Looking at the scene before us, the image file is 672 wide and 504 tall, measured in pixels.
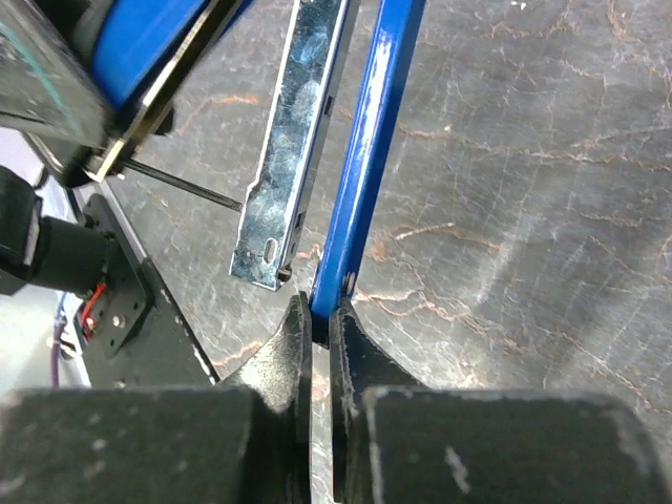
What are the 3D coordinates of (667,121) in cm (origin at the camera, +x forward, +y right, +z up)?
(18.7, 13.6, 5.4)

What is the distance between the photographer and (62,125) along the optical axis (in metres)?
0.13

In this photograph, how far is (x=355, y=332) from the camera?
10.9 centimetres

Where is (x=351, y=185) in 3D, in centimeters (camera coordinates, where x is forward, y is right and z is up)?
(12.1, 0.4, 1.8)

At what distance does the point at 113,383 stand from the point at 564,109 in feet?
1.22

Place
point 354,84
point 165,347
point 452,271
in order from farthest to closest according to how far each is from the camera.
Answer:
point 165,347, point 354,84, point 452,271

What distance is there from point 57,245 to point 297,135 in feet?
1.12

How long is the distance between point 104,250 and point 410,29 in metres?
0.39

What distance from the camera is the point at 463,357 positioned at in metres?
0.21

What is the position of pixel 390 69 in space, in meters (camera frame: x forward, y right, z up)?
(0.115, 0.014, 0.046)

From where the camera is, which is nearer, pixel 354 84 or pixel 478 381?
pixel 478 381

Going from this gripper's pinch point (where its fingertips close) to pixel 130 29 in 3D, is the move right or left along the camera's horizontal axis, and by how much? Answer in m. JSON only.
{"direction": "left", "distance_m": 0.053}

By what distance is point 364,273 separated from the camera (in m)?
0.26

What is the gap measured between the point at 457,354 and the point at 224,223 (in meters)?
0.21

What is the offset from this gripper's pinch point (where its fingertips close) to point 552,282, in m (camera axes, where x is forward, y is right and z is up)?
(0.046, 0.097, 0.004)

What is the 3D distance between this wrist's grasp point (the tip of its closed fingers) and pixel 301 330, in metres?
0.04

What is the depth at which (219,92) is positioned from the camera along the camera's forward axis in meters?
0.41

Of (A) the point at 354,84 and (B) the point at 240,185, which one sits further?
(B) the point at 240,185

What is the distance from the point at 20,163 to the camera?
626mm

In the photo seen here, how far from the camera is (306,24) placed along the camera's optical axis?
0.12 m

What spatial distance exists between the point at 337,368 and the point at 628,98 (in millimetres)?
191

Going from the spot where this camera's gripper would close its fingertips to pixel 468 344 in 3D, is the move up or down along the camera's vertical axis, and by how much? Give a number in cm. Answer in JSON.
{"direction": "down", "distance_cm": 2.6}

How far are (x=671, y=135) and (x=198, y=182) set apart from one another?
0.32 meters

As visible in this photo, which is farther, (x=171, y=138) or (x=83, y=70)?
(x=171, y=138)

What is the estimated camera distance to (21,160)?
62.5 cm

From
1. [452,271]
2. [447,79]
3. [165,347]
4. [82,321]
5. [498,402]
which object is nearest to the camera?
[498,402]

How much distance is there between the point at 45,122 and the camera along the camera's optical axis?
13.1 centimetres
